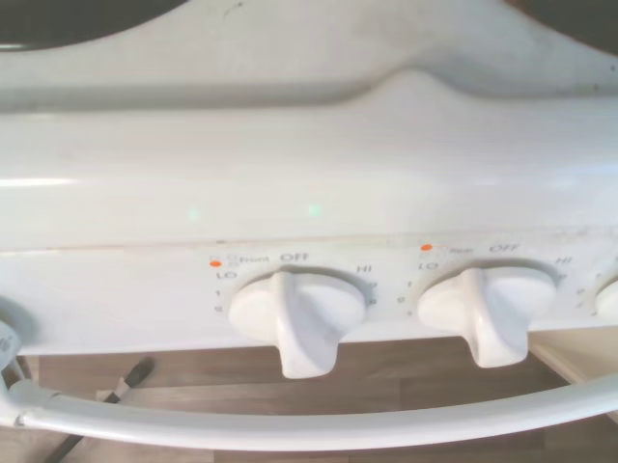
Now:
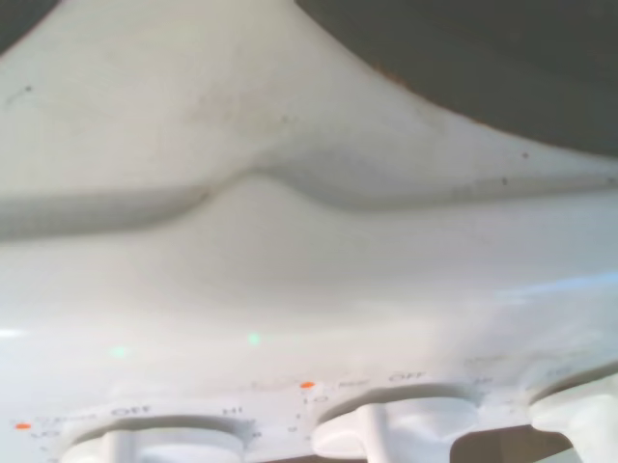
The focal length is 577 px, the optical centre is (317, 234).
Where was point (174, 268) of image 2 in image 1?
[349, 134]
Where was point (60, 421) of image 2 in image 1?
[243, 261]
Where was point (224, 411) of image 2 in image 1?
[358, 268]
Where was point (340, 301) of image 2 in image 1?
[468, 166]
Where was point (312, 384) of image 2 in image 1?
[430, 247]
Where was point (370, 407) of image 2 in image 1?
[473, 270]
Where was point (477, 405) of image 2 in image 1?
[555, 285]
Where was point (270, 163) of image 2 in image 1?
[414, 66]
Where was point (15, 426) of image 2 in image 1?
[210, 263]
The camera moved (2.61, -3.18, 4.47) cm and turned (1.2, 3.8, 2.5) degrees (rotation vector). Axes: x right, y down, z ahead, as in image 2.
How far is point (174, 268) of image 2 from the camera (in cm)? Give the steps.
Same point in image 1: (349, 134)
Lens distortion: small
With the camera's turn undone = (349, 134) rotated by (-1.2, -3.8, -2.5) degrees = (307, 146)
Disparity in x = 307 - 174 = 133 px
Pixels from centre = 307 - 317 = -10 px
Depth = (focal length * move right - pixels from centre * move ahead) / disparity = (577 * 2.61 - (-10) * 4.47) / 133 = (1505.97 - (-44.7)) / 133 = 1550.67 / 133 = 11.7 cm
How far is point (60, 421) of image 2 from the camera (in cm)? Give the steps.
Same point in image 1: (243, 261)
Lens distortion: small
With the camera's turn undone = (243, 261) rotated by (-1.2, -3.8, -2.5) degrees = (205, 278)
Disparity in x = 205 - 60 = 145 px
Pixels from centre = 205 - 317 = -112 px
Depth = (focal length * move right - pixels from centre * move ahead) / disparity = (577 * 2.61 - (-112) * 4.47) / 145 = (1505.97 - (-500.64)) / 145 = 2006.61 / 145 = 13.8 cm
